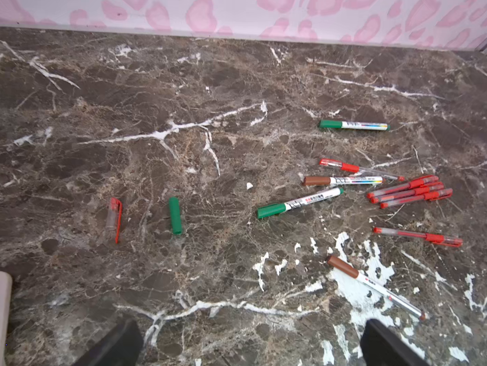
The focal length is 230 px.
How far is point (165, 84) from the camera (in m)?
0.370
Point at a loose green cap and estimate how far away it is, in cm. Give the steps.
Pixel: (175, 215)
Edges: (172, 197), (177, 235)
Apparent size = √((177 - 172)² + (235 - 197)²) = 38 px
Real size ≈ 4.4 cm
Depth = focal length × real size / apparent size = 230 × 4.4 / 38 = 26.6 cm
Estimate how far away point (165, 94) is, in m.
0.364
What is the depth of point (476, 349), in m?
0.311
